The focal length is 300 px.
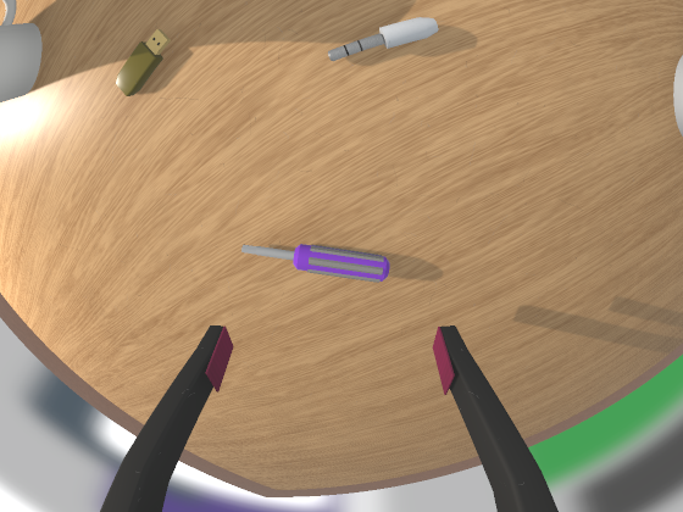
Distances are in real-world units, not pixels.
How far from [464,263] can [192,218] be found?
197 mm

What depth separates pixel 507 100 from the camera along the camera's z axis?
0.141 meters

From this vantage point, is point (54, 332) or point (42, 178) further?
point (54, 332)

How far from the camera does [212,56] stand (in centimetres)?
13.4

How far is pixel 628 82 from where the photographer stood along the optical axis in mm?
115

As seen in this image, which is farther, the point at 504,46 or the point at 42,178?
the point at 42,178

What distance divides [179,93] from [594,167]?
0.285m

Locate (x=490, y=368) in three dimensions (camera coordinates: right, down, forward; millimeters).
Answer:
(159, 120, 275)

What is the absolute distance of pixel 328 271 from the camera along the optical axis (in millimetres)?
190

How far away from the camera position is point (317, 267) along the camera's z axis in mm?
188

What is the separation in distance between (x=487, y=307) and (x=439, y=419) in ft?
0.672

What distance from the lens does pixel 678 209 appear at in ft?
0.521

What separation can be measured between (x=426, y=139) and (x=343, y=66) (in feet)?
0.207

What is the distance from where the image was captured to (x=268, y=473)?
49.9cm

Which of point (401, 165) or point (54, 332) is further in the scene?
point (54, 332)

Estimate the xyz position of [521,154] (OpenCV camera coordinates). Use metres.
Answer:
(0.114, -0.066, 0.158)

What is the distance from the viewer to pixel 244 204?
0.605 ft
